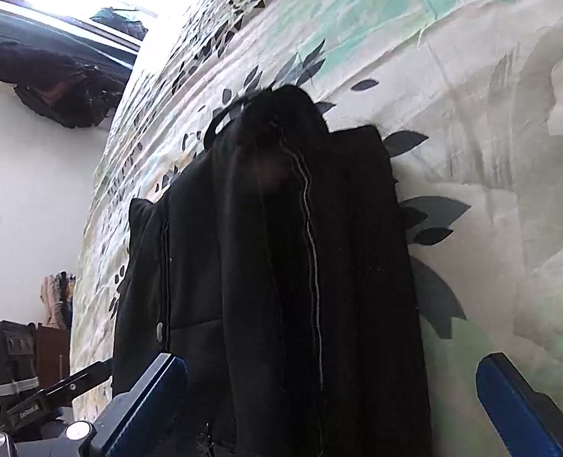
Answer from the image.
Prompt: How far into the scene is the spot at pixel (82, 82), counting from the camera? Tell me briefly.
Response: Approximately 2104 mm.

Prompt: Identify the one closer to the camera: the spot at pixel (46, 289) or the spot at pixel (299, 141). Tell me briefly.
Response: That would be the spot at pixel (299, 141).

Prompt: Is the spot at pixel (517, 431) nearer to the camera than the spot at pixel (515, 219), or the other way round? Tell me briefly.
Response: The nearer one is the spot at pixel (517, 431).

